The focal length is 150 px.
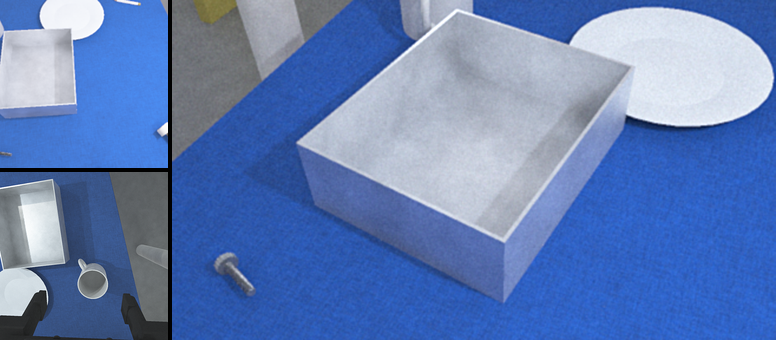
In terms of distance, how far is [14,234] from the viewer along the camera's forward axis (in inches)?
21.45

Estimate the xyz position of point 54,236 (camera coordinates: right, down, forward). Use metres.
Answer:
(-0.104, -0.070, 0.533)

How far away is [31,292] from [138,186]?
3.567 feet

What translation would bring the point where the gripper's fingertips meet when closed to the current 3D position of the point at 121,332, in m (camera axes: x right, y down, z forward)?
(0.140, 0.246, 0.416)

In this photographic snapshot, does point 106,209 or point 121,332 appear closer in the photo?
point 106,209

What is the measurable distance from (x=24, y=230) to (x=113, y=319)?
46.4cm

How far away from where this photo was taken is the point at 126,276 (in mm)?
536

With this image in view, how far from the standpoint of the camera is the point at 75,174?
0.501m

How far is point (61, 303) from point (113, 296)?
0.643 feet

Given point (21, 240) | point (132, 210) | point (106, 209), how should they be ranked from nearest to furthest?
point (106, 209)
point (21, 240)
point (132, 210)

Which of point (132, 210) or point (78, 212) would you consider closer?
point (78, 212)

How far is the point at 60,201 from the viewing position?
1.618ft

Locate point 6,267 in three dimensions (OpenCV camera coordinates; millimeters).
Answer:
(-258, 39, 498)

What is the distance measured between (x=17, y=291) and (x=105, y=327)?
0.365m

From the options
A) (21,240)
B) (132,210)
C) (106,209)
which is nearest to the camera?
(106,209)

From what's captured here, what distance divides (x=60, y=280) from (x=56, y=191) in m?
0.307

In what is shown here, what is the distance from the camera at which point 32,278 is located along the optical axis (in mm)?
553

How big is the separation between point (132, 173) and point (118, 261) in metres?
0.929

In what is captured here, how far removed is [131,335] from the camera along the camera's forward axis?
56.6 cm

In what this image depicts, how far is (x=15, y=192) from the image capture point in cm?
49.0

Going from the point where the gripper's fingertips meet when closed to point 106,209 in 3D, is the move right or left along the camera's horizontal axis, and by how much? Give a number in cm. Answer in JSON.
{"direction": "right", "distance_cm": 7.6}

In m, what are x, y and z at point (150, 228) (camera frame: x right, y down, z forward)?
(0.529, -0.220, 1.190)

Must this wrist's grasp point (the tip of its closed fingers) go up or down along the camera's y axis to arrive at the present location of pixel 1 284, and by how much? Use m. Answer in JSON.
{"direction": "down", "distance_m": 0.064}

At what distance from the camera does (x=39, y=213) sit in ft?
1.726

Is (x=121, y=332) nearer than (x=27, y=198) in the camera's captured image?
No

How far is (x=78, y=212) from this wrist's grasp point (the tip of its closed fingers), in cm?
41.5

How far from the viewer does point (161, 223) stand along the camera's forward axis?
1.178 m
